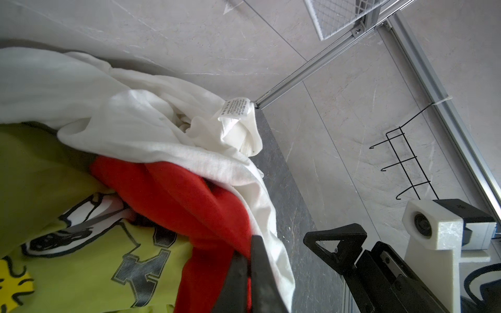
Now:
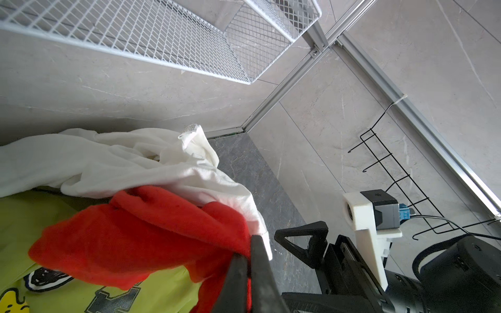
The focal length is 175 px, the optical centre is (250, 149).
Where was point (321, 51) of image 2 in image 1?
[366, 30]
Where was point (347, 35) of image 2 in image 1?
[400, 17]
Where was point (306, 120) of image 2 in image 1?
[329, 107]
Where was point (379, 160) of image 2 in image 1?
[400, 161]
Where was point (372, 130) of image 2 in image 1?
[400, 129]
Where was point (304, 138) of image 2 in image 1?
[323, 125]
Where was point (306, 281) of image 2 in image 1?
[309, 271]
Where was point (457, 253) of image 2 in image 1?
moved
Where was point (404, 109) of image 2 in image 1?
[444, 112]
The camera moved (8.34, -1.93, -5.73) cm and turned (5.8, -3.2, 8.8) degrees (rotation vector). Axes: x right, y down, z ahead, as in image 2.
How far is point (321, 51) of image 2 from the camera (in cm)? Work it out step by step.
In image 1: (366, 30)
Lens distortion: small, but non-square pixels can throw off triangulation
Depth by eye ≈ 59.0 cm
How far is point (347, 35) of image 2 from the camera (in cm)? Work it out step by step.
In image 1: (400, 17)
Lens distortion: small, but non-square pixels can throw off triangulation
Depth by eye ≈ 56.2 cm
